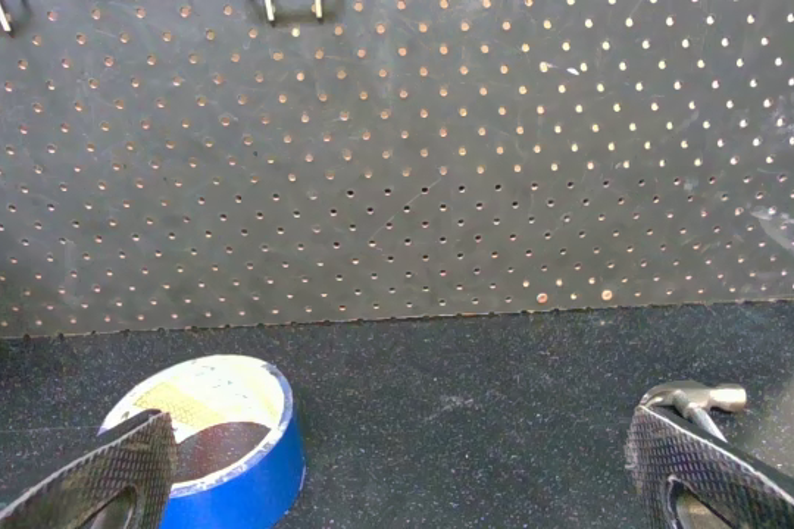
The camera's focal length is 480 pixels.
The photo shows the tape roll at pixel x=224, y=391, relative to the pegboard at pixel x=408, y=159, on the left.
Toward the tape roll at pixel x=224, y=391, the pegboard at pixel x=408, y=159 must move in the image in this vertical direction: down.
